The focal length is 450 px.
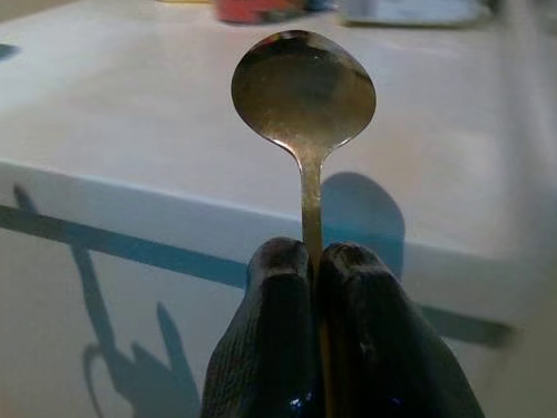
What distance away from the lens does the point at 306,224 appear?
0.384ft

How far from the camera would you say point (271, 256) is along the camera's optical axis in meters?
0.09

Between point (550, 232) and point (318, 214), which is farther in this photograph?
point (550, 232)

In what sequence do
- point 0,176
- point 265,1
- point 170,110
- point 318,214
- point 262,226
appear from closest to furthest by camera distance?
point 318,214, point 262,226, point 0,176, point 170,110, point 265,1

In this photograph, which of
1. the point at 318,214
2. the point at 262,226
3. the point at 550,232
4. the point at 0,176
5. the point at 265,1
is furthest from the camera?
the point at 265,1

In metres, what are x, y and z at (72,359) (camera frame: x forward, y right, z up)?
(0.391, -0.181, -0.132)

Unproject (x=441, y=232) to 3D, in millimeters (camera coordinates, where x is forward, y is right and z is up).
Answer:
(176, 64, -9)

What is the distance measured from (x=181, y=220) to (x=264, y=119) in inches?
3.72

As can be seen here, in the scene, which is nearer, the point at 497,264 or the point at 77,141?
the point at 497,264

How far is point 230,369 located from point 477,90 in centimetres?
29.0

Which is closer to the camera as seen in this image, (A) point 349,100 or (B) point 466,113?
(A) point 349,100

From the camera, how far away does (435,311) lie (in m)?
0.18

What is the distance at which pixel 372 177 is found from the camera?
21.1 cm

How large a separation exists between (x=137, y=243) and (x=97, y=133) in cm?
7.0

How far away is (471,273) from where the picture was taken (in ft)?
0.55

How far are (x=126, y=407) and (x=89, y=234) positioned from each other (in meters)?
0.22

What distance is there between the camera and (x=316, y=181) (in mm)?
123

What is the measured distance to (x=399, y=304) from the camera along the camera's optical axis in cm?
7.1

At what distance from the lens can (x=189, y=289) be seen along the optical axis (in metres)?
0.26

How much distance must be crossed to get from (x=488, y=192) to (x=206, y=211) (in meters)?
0.12

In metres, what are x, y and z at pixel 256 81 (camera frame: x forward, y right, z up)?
(0.128, -0.006, 0.036)

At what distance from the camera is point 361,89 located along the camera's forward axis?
130 millimetres

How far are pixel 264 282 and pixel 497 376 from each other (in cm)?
16.6
